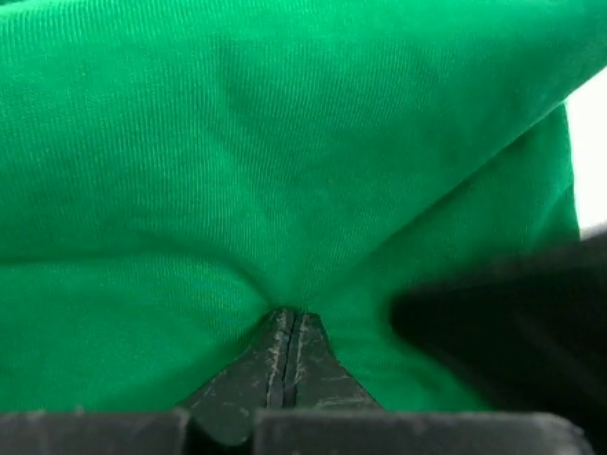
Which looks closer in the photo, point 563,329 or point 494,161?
point 563,329

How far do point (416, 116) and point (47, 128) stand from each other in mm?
71

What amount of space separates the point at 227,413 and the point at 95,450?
0.152 feet

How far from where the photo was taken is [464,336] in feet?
0.403

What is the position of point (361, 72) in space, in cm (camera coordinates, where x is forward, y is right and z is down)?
(10.7, 1.1, -3.0)

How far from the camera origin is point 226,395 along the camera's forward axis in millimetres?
86

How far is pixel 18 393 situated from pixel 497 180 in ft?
0.419

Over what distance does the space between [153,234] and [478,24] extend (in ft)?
0.263

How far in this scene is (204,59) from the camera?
0.101 meters

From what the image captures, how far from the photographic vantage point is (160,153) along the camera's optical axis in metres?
0.103

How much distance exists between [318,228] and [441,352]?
0.142ft

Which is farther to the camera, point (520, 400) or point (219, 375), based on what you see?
point (520, 400)

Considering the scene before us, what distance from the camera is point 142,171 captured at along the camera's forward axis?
103 mm

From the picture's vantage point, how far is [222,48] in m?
0.101

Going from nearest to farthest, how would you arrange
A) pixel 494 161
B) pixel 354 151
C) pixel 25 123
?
pixel 25 123, pixel 354 151, pixel 494 161

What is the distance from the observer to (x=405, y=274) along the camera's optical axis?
0.143m

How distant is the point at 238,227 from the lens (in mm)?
115

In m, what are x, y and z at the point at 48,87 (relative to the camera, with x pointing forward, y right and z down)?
(0.097, -0.044, -0.024)

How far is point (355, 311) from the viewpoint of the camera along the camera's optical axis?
140mm

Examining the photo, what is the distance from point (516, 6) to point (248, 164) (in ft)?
0.223

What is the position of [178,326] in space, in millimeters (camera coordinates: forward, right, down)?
(119, -28, 22)

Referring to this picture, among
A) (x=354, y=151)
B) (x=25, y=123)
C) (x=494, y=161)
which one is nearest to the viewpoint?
(x=25, y=123)

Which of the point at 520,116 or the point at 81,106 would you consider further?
the point at 520,116
